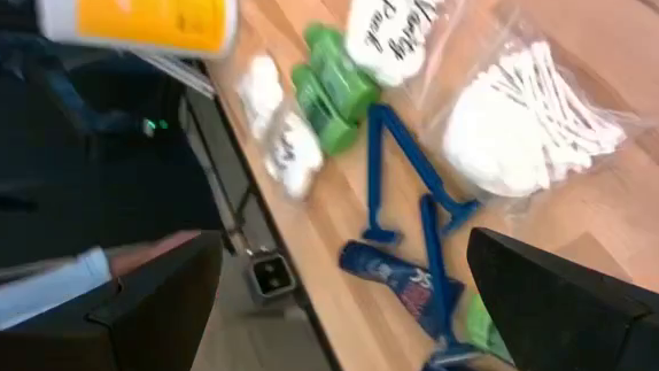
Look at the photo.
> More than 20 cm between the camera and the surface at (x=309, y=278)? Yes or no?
Yes.
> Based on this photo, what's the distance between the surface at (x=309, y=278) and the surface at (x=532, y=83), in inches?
11.7 in.
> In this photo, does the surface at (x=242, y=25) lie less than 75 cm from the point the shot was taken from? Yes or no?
Yes.
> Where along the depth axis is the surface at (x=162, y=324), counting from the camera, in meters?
0.073 m.
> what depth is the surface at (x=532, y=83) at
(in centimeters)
19.4 cm.
